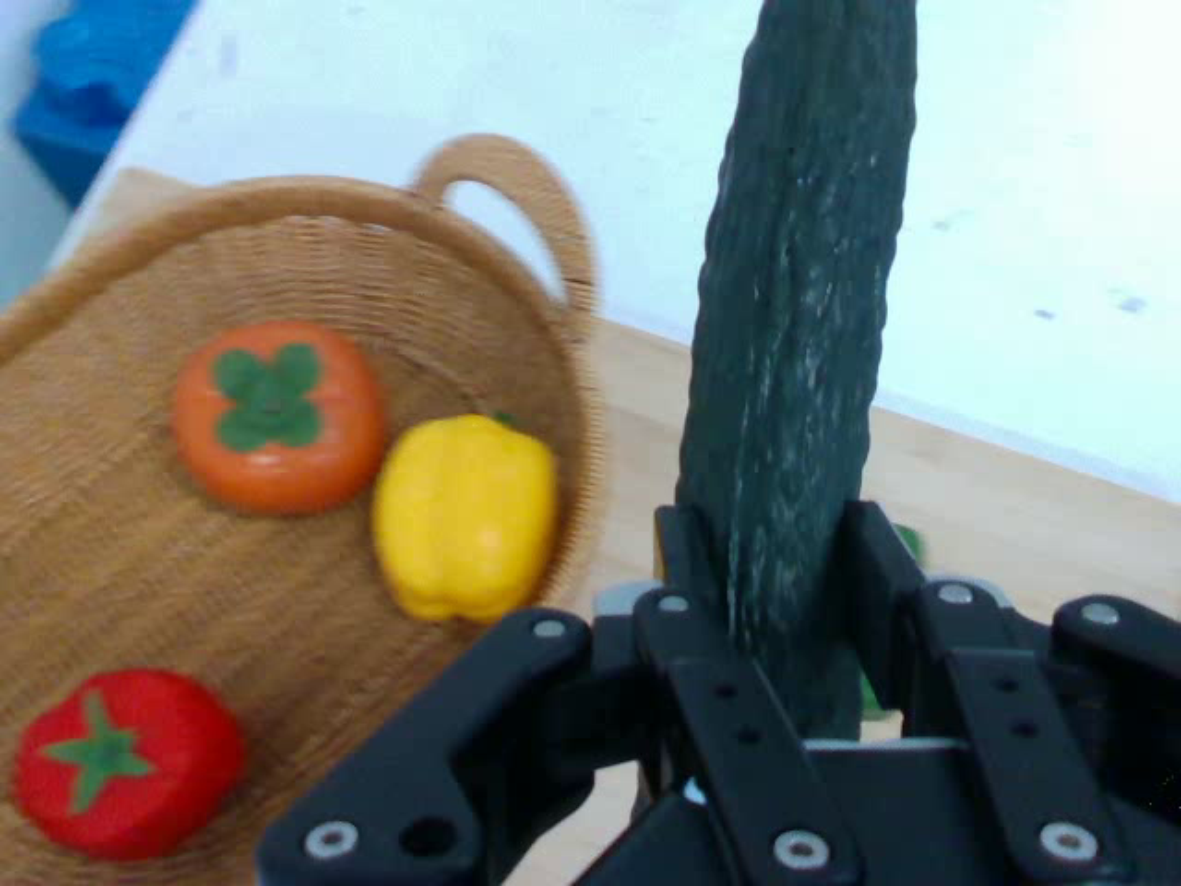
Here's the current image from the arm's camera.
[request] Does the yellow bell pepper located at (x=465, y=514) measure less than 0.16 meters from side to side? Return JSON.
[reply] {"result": true}
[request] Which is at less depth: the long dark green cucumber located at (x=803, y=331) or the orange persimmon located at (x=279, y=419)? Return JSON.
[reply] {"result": "long dark green cucumber"}
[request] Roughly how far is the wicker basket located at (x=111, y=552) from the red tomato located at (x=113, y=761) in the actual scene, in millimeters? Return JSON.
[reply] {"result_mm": 126}
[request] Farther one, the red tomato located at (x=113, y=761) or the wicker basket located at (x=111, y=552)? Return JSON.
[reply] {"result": "wicker basket"}
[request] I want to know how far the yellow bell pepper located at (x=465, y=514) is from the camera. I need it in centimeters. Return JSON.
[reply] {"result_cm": 44.4}
